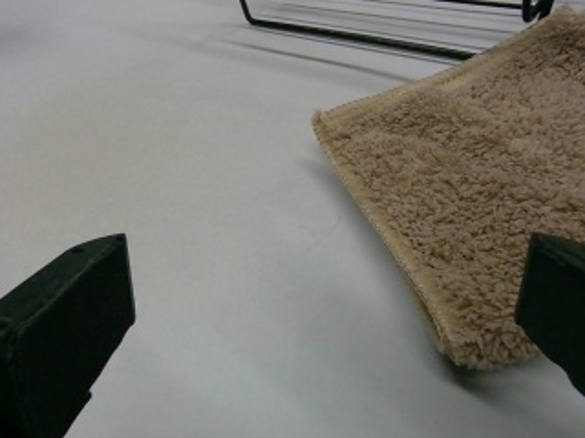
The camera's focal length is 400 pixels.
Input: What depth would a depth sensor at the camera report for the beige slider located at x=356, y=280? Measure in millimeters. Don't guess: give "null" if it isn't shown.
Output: null
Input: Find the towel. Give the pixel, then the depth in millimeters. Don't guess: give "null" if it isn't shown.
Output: x=523, y=154, 154 mm
